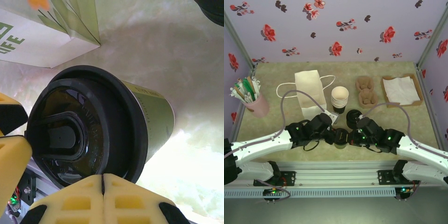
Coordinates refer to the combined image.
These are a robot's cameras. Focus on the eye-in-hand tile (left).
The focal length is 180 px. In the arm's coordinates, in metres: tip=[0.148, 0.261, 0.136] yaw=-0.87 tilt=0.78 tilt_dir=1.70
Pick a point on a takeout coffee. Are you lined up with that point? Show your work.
Takeout coffee: pixel (103, 126)
Going straight down, the gripper lands at: (179, 141)
Gap right in the image ≈ 0.001 m
Gap up in the image ≈ 0.029 m
Image right, in the arm's axes = (cos(yaw), sin(yaw)) = (cos(-0.87), sin(-0.87)) = (0.645, -0.764)
Image up, in the arm's axes = (-sin(yaw), cos(yaw)) = (0.764, 0.645)
Move = gap right × image right + gap up × image up = 0.001 × (0.645, -0.764) + 0.029 × (0.764, 0.645) = (0.023, 0.018) m
Target = tip + move = (0.148, 0.261) + (0.023, 0.018) = (0.171, 0.279) m
Length of the move = √(0.023² + 0.018²) = 0.029 m
Lined up (within 0.02 m)? 0.029 ≥ 0.02, so no
